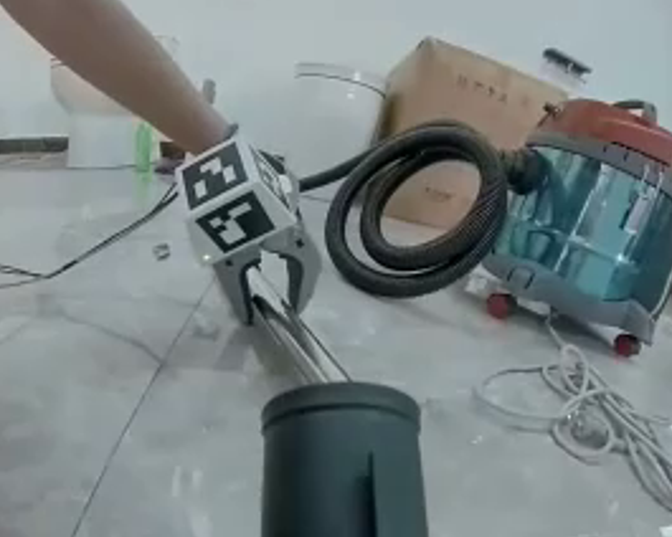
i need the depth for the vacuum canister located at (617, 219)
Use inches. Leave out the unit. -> 23.2
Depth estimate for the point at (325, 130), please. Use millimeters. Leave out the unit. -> 1411
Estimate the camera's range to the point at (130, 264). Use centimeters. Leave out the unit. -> 55.6
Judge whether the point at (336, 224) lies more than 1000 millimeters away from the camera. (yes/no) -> no
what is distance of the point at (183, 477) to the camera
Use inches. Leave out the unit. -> 8.5
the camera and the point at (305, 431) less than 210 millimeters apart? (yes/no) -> yes
